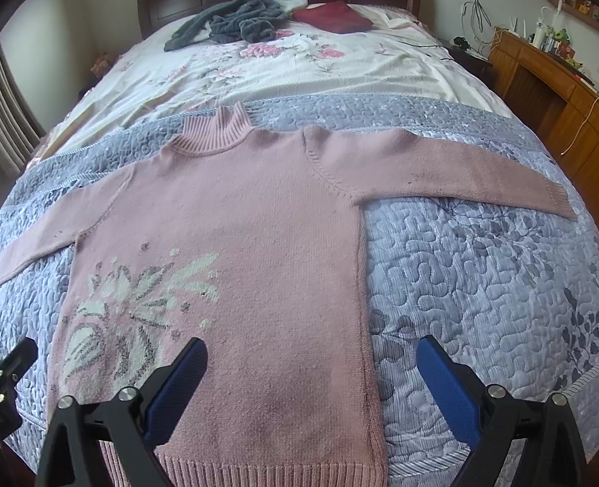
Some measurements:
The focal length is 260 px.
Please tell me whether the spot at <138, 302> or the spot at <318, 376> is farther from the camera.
The spot at <138, 302>, it's more distant.

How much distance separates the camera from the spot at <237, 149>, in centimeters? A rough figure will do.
Somewhere near 43 cm.

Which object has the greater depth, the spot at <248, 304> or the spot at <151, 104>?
The spot at <151, 104> is more distant.

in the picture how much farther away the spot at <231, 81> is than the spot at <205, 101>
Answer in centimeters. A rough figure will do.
by 9 cm

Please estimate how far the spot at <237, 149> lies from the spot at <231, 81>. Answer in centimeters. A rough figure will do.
roughly 36 cm

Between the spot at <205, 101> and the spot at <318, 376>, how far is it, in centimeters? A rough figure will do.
Just about 60 cm.

